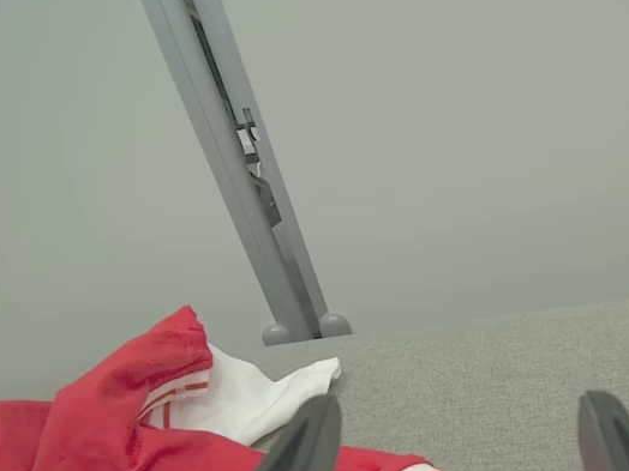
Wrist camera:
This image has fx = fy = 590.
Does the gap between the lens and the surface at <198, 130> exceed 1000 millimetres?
No

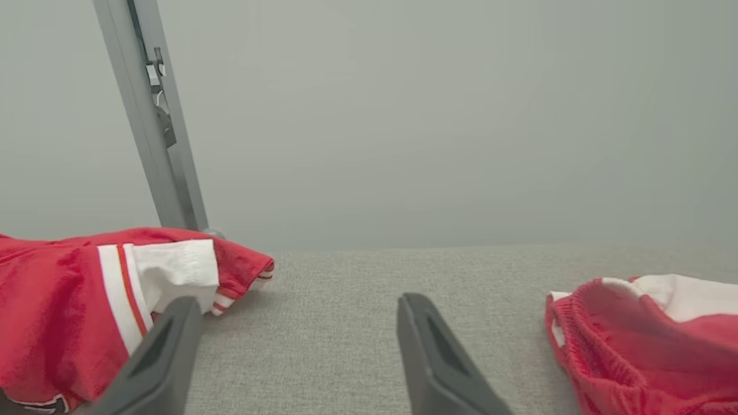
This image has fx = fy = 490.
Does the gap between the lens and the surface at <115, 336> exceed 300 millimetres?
No

